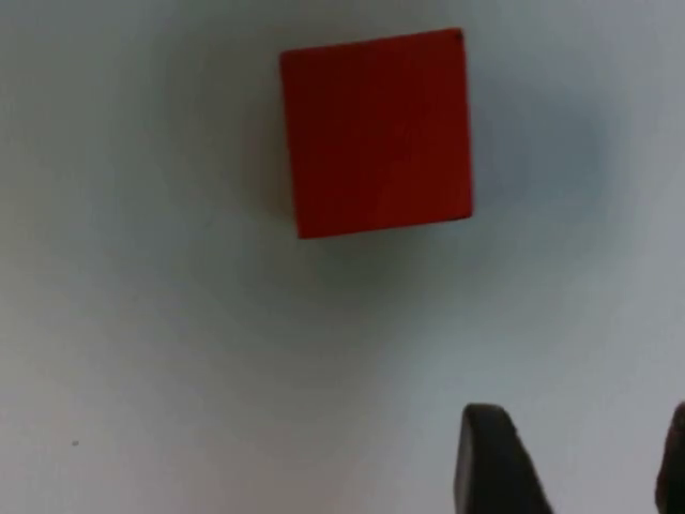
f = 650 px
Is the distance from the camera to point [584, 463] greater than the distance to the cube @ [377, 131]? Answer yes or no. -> yes
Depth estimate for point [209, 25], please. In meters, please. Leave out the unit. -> 0.223
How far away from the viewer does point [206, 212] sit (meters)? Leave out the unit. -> 0.231
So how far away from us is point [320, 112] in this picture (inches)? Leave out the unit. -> 7.0
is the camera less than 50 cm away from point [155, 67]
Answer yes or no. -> yes
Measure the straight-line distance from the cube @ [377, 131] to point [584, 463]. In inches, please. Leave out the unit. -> 5.9
